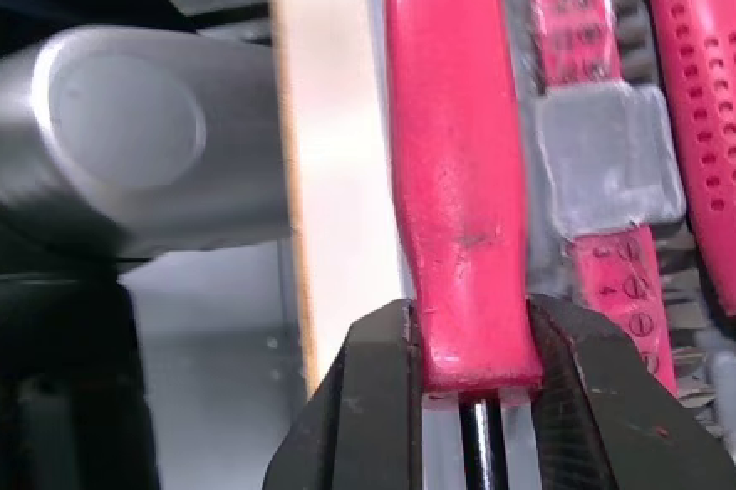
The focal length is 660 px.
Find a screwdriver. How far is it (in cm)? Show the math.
Location: (453, 109)
Edge pixels: (416, 290), (526, 281)
Size in pixels = sqrt((526 - 416)^2 + (290 - 281)^2) = 110 px
True size: about 1.5 cm
Distance from the camera = focal length * true size / size in pixels = 660 * 1.5 / 110 = 9.0 cm
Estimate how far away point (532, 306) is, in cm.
9.3
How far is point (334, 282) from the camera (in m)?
0.16
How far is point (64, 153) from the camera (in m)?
0.23
